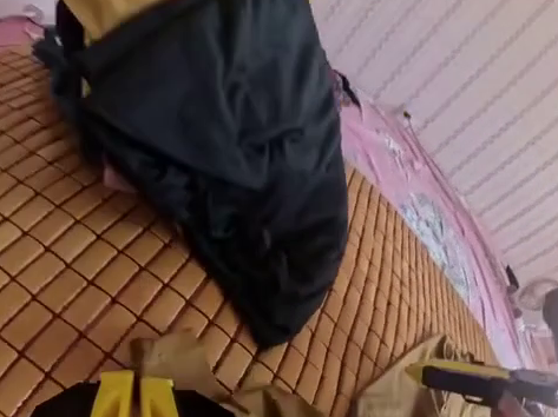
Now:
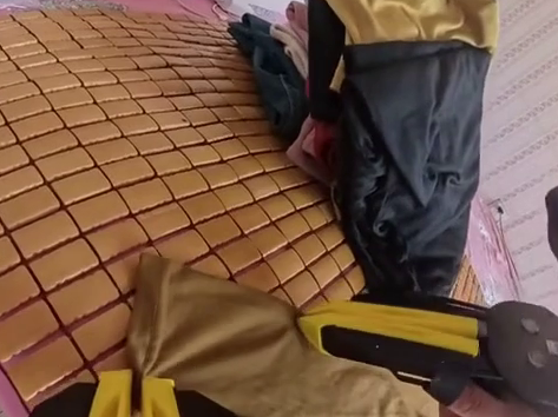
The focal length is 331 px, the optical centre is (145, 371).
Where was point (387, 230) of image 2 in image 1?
[234, 226]
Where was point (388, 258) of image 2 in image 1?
[245, 256]
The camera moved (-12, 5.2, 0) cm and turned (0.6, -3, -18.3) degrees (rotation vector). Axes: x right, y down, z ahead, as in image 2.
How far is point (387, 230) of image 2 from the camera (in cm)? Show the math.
Same point in image 1: (234, 226)
Lens distortion: too large to triangulate
Depth by eye ≈ 26.9 cm
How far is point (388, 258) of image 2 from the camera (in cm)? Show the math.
Same point in image 1: (245, 256)
Lens distortion: too large to triangulate
Depth by eye ≈ 27.7 cm
